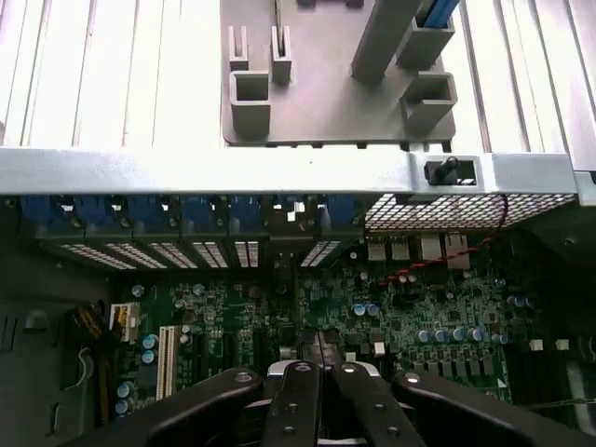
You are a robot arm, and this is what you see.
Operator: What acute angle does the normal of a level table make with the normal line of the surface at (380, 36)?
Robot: 88 deg
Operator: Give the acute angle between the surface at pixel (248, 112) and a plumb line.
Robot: 6 deg
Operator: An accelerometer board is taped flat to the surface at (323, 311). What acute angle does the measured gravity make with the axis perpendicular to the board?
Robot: 0 deg
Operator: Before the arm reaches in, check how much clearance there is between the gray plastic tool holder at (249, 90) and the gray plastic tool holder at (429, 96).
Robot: 116 millimetres
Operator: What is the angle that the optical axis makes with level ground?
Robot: 74 deg
